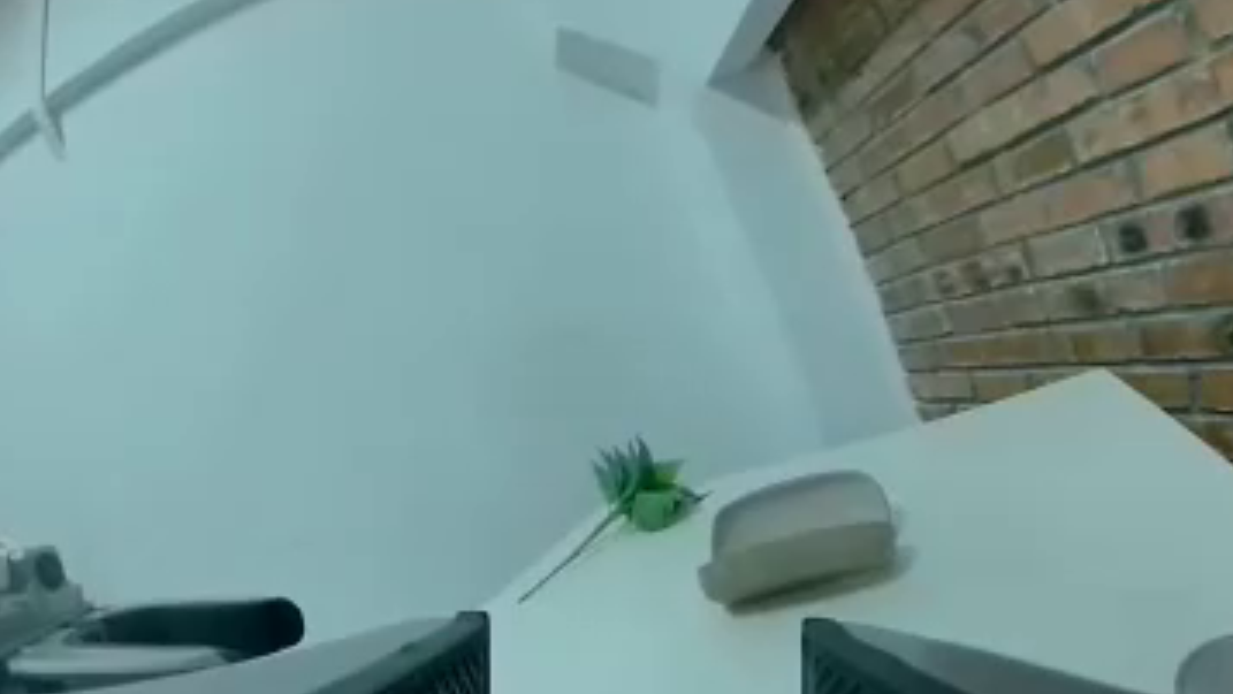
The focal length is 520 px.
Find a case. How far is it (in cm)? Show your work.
Location: (796, 533)
Endpoints: (709, 555), (887, 512)
Size in pixels = √((887 - 709)² + (555 - 512)²) = 183 px
Real size ≈ 14.9 cm
Depth = focal length · real size / size in pixels = 520 · 14.9 / 183 = 42.3 cm
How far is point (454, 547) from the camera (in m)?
0.94
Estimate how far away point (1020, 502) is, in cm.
37.1
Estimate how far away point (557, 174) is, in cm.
100.4
